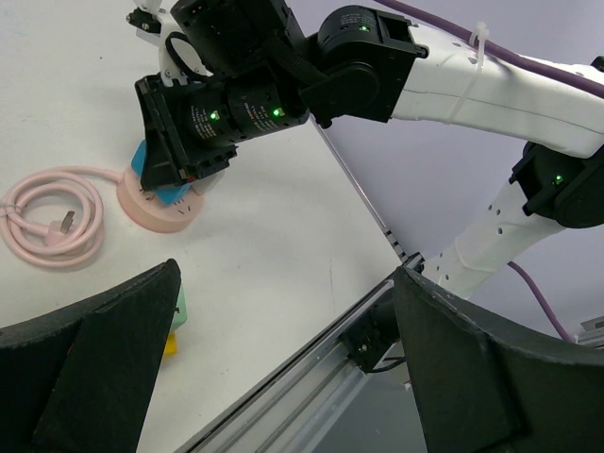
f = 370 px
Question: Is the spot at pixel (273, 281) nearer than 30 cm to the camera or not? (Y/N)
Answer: N.

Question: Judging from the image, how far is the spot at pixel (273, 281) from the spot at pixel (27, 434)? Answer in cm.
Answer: 46.1 cm.

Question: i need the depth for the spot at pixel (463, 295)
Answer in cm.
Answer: 48.6 cm.

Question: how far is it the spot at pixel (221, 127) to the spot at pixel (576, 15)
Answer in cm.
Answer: 63.4 cm.

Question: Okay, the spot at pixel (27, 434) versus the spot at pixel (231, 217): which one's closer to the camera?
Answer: The spot at pixel (27, 434).

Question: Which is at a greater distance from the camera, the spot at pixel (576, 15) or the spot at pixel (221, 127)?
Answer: The spot at pixel (576, 15).

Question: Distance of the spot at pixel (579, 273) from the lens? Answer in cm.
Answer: 68.2 cm.

